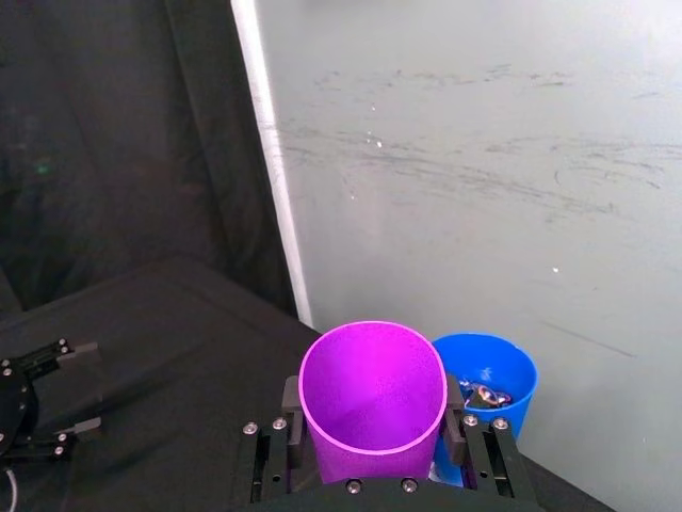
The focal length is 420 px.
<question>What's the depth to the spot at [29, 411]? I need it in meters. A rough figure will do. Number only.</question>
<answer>0.34</answer>
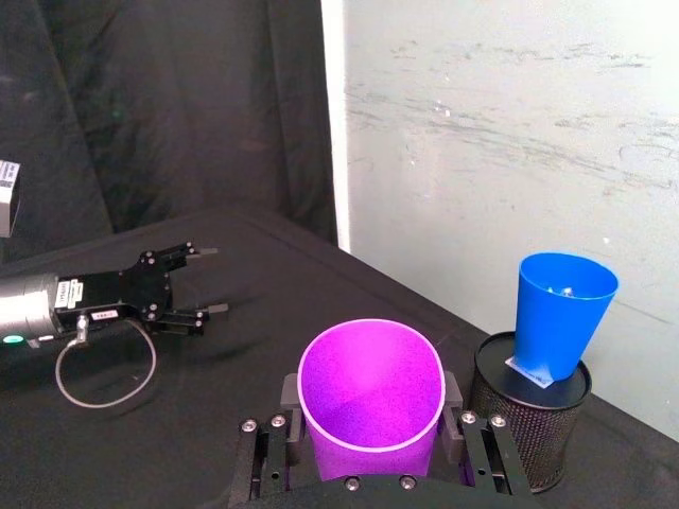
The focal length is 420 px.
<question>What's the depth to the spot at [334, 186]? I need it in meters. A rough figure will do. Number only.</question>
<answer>1.10</answer>
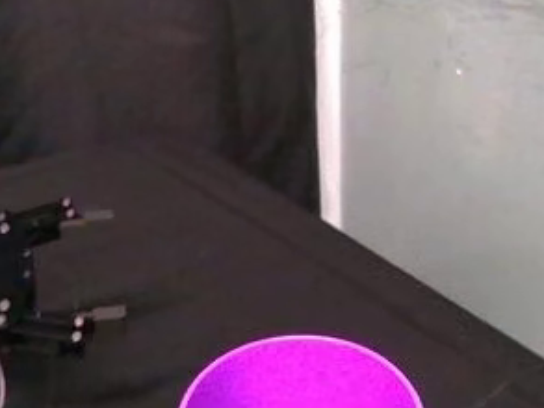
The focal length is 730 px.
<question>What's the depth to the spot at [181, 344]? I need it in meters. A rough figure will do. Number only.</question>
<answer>0.54</answer>
